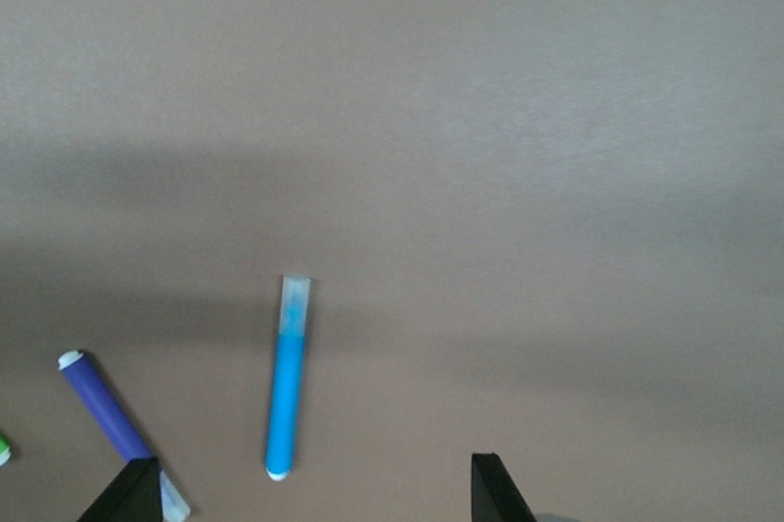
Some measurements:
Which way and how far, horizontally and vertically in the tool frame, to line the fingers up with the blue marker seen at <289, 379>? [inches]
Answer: left 1.0, down 0.9
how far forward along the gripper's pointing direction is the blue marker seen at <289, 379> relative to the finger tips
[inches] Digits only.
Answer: 6.1
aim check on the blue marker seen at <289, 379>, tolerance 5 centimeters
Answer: yep
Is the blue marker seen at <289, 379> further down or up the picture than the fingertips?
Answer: up
